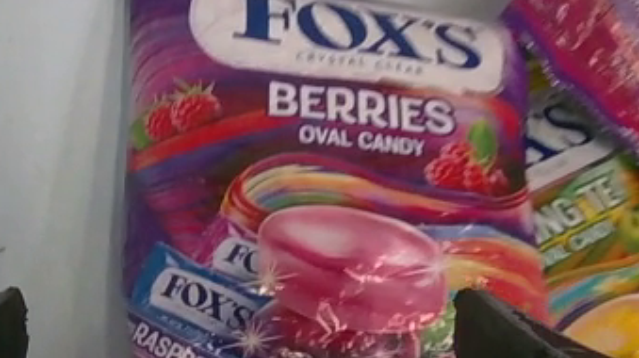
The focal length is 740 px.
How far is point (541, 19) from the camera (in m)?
0.238
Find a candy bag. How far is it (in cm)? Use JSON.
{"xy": [325, 168], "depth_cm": 19.7}
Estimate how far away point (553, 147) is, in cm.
25.4
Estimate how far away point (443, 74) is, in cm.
21.6
